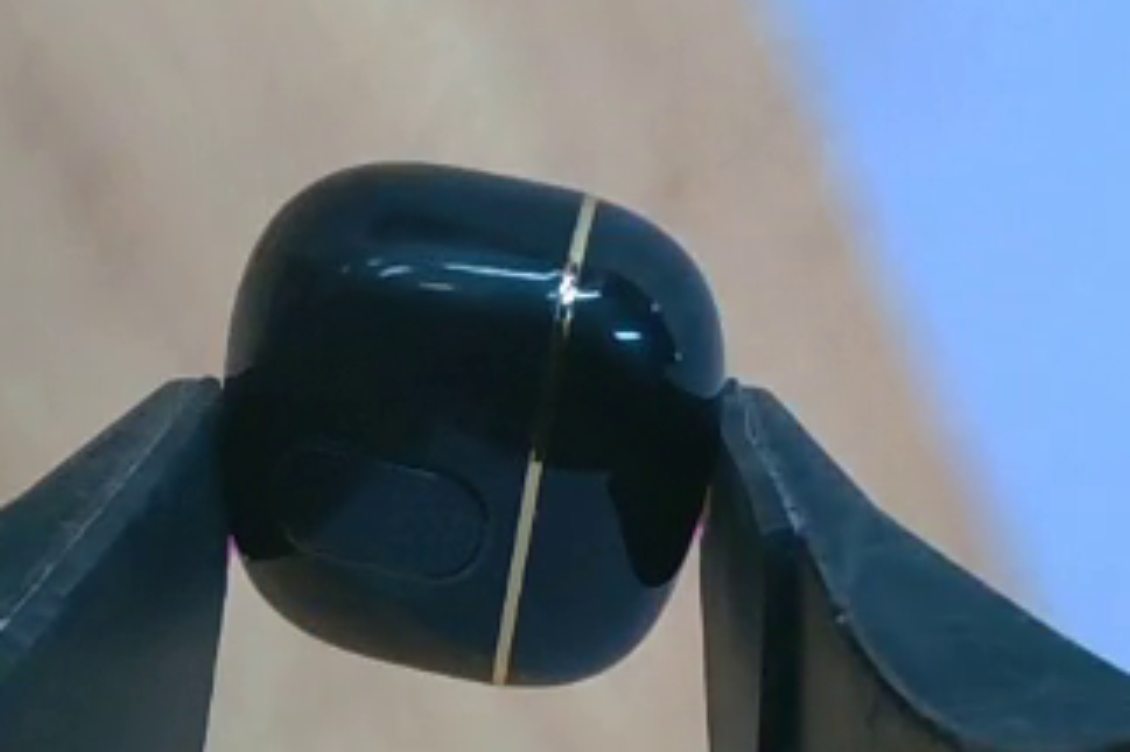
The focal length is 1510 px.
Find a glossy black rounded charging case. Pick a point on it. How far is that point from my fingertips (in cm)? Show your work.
Where the fingertips would meet: pixel (442, 436), depth ≈ 14.9 cm
Glossy black rounded charging case: pixel (470, 323), depth ≈ 12.2 cm
Forward = object depth - fingertip depth = 12.2 - 14.9 = -2.7 cm
Right of the fingertips ≈ 0.3 cm
Down from the fingertips ≈ -1.2 cm
Total distance = √(forward² + right² + down²) = √((-2.7)² + 0.3² + (-1.2)²) = 3.0 cm
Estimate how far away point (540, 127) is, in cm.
45.8
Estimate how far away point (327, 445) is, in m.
0.130
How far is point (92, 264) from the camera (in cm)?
36.0
